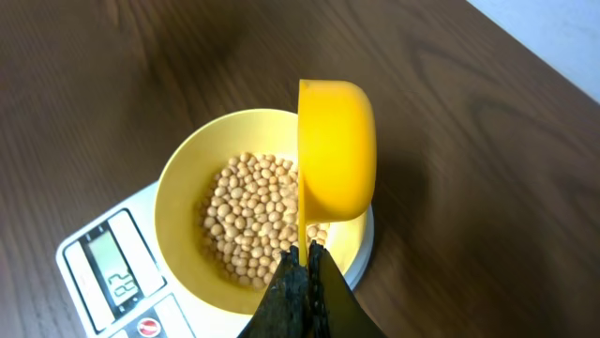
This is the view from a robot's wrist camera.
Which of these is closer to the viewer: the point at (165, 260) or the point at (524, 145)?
The closer one is the point at (165, 260).
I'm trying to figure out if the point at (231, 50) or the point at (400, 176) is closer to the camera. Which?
The nearer one is the point at (400, 176).
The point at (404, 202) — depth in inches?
The depth is 10.4 in.
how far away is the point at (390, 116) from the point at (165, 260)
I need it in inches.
~9.2 in
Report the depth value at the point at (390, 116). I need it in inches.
11.7 in, roughly.
